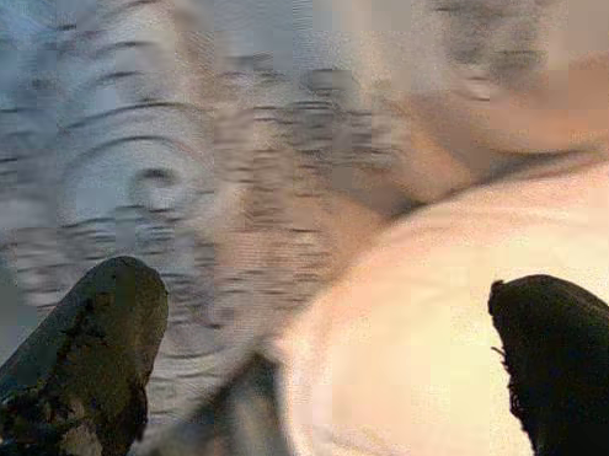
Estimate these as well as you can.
what's the real distance the point at (501, 245) to the point at (75, 235) Answer: ~29.5 cm
What's the depth to the point at (398, 417)? Answer: ~28.7 cm
The point at (477, 89) from the point at (385, 328), distance? Answer: ~18.1 cm
What's the z-distance of the point at (501, 245) from the camera? Answer: ~37.8 cm
Based on this photo, what's the distance between the point at (329, 23) and the point at (398, 417)? Answer: ~21.6 cm
Assess if the point at (477, 89) is at a larger distance from the camera than the point at (75, 235). Write 1 for yes and 0 for no. Answer: 1
